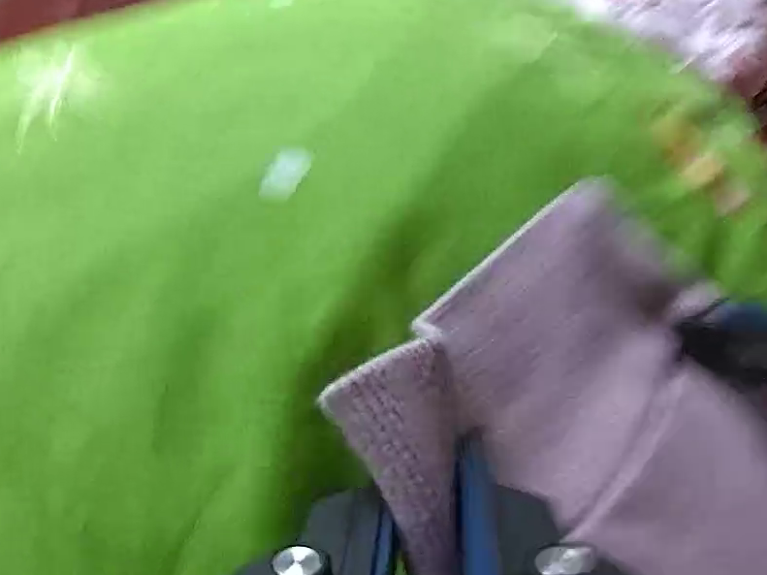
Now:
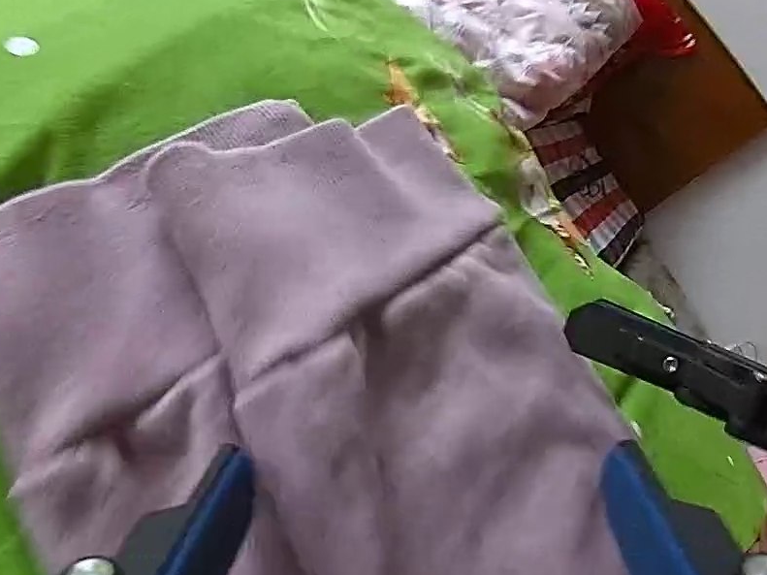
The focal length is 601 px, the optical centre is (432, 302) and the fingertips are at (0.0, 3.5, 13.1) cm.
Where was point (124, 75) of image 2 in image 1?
[419, 193]
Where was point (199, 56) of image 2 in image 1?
[487, 154]
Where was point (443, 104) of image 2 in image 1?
[722, 140]
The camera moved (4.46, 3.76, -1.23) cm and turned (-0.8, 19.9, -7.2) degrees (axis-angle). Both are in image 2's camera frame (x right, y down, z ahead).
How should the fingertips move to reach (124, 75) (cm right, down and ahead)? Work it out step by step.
Same point in image 1: (419, 193)
Lens distortion: too large to triangulate
Estimated depth ≈ 16.8 cm
Right of the camera ≈ -10.1 cm
Down from the camera ≈ -7.4 cm
Offset = (right, down, depth) - fingertips = (-10.1, -7.4, 16.8) - (0.0, 3.5, 13.1) = (-10.1, -10.9, 3.7) cm
Between the fingers? no
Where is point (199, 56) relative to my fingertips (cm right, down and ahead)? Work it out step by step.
Same point in image 1: (487, 154)
Lens distortion: too large to triangulate
Estimated depth ≈ 19.4 cm
Right of the camera ≈ -8.5 cm
Down from the camera ≈ -9.0 cm
Offset = (right, down, depth) - fingertips = (-8.5, -9.0, 19.4) - (0.0, 3.5, 13.1) = (-8.5, -12.5, 6.3) cm
Between the fingers? no
